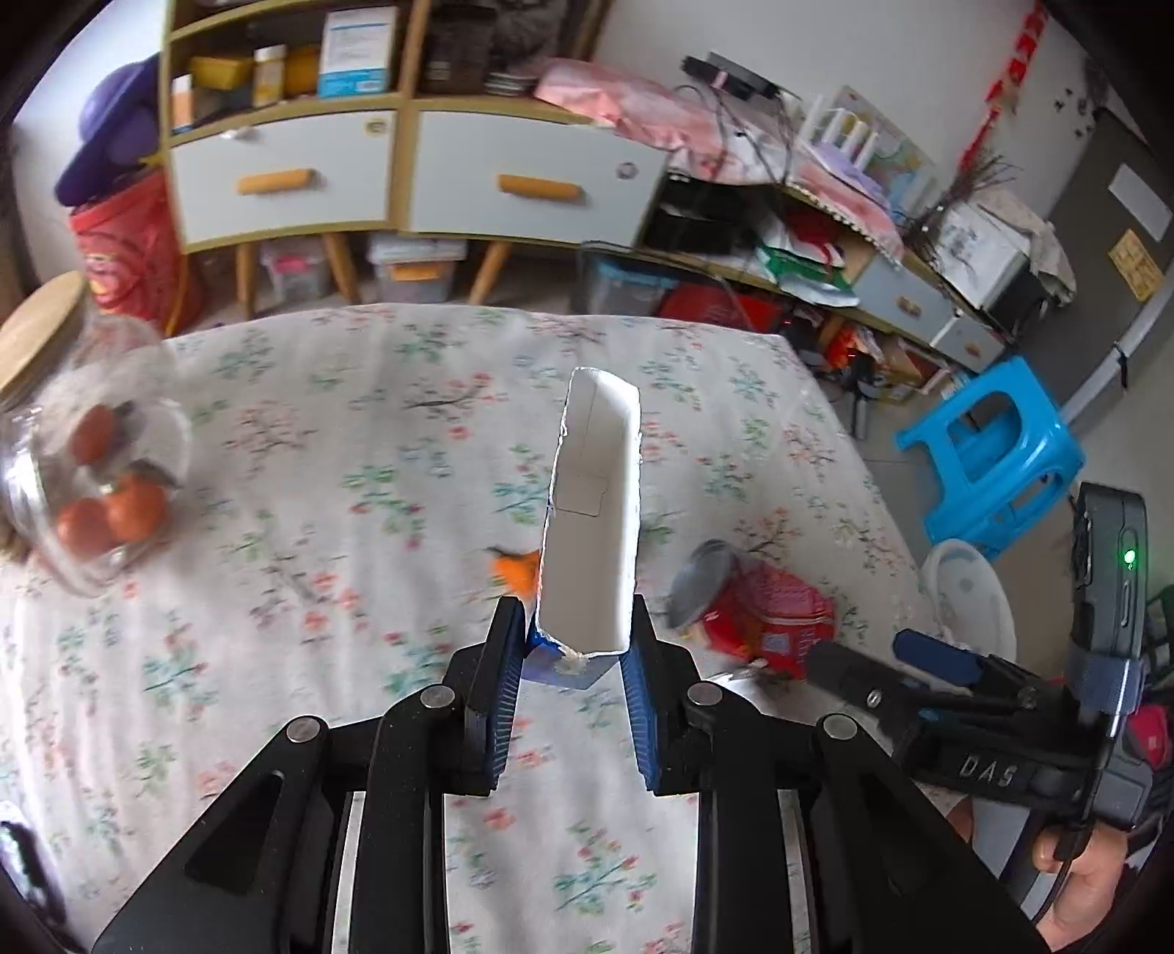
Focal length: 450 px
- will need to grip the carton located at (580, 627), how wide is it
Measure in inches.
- Approx. 1.0in
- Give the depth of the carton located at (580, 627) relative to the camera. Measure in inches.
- Approx. 4.1in
